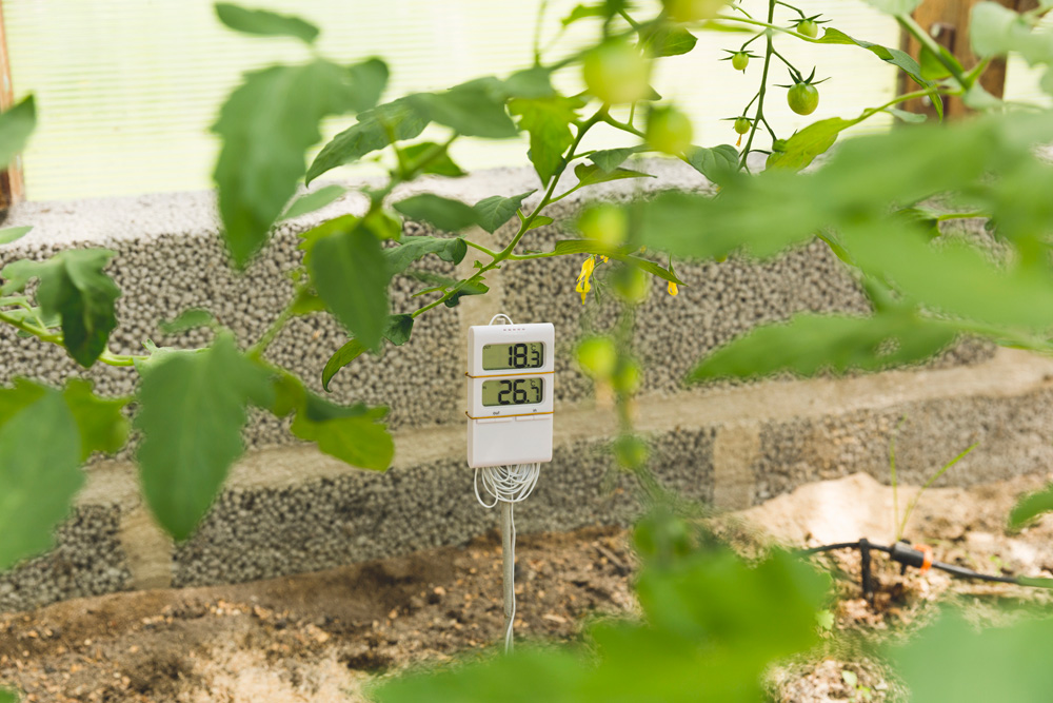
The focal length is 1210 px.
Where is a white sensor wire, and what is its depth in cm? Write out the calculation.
Pixel: (507, 493)
Edges: (503, 313), (510, 651)
Size in the image = √((510 − 503)² + (651 − 313)²) = 338 px
Actual size ≈ 27.1 cm
Depth = focal length × actual size ÷ size in the image = 1210 × 27.1 ÷ 338 = 97.0 cm
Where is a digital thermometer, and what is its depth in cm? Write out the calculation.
Pixel: (510, 393)
Edges: (505, 464), (514, 325)
Size in the image = √((514 − 505)² + (464 − 325)²) = 139 px
Actual size ≈ 10.9 cm
Depth = focal length × actual size ÷ size in the image = 1210 × 10.9 ÷ 139 = 94.9 cm
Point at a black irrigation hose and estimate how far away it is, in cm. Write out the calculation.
Pixel: (914, 561)
Edges: (802, 550), (1049, 584)
Size in the image = √((1049 − 802)² + (584 − 550)²) = 249 px
Actual size ≈ 22.0 cm
Depth = focal length × actual size ÷ size in the image = 1210 × 22.0 ÷ 249 = 106.9 cm
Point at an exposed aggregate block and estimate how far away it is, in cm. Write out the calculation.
Pixel: (417, 509)
Edges: (177, 551), (708, 463)
Size in the image = √((708 − 177)² + (551 − 463)²) = 538 px
Actual size ≈ 48.6 cm
Depth = focal length × actual size ÷ size in the image = 1210 × 48.6 ÷ 538 = 109.3 cm
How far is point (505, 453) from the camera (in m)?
0.96
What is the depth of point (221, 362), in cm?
44.6
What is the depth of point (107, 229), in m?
1.00
